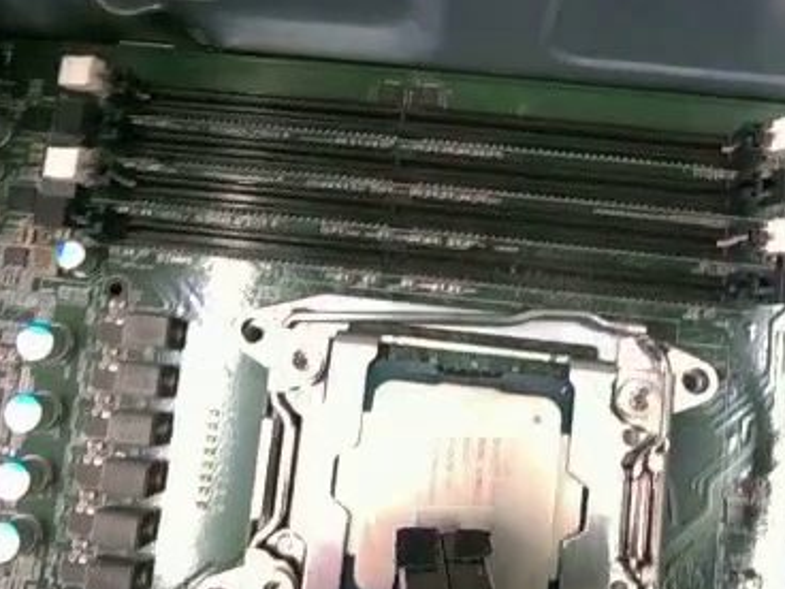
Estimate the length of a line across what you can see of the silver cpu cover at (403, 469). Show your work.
Physical size ≈ 8.2 cm
Edges: (258, 459), (662, 489)
Size in pixels = sqrt((662 - 258)^2 + (489 - 459)^2) = 405 px
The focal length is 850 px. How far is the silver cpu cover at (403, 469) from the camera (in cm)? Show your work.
Depth = focal length * physical size / size in pixels = 850 * 8.2 / 405 = 17.2 cm
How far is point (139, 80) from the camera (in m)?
0.191
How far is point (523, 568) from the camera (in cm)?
16.5
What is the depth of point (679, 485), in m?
0.174
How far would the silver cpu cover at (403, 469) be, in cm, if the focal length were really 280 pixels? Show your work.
Depth = focal length * physical size / size in pixels = 280 * 8.2 / 405 = 5.7 cm
